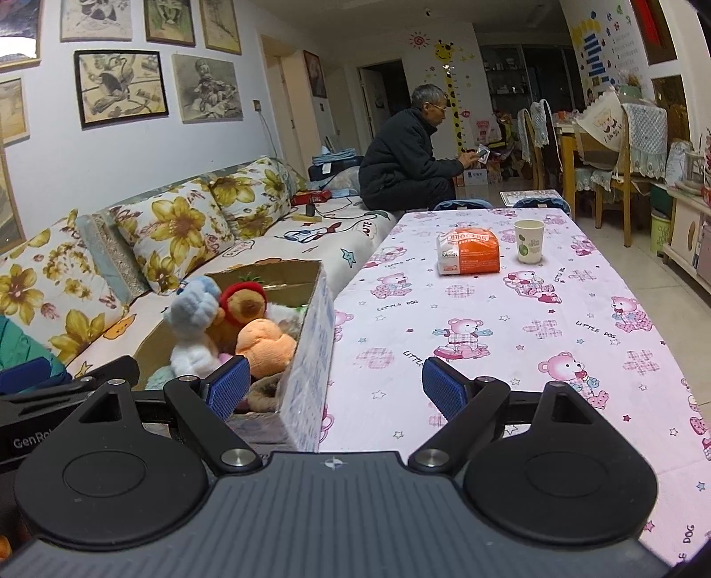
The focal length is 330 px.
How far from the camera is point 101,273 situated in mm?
874

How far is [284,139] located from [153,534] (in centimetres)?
286.8

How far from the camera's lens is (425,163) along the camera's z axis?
1.30 meters

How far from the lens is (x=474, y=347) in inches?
13.04

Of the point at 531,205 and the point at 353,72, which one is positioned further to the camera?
the point at 353,72

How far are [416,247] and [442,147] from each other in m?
3.40

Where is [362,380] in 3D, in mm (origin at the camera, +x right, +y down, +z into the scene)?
(28, 102, 329)

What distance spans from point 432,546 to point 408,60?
13.806 feet

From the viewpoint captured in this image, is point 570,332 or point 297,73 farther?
point 297,73

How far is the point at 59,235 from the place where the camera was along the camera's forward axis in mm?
674

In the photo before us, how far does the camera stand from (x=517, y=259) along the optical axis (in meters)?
0.50

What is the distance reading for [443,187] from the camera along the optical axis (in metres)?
1.31

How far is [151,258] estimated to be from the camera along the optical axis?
92.4 cm

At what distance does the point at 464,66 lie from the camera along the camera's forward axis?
300.5cm

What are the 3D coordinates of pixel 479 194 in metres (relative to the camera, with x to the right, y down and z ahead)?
(1.428, -0.854, 2.994)

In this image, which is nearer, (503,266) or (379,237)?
(503,266)

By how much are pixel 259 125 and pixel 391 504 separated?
218.3 cm

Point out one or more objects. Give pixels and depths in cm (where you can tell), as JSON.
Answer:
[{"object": "red cap", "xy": [226, 298]}, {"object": "table", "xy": [533, 311], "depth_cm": 35.8}]
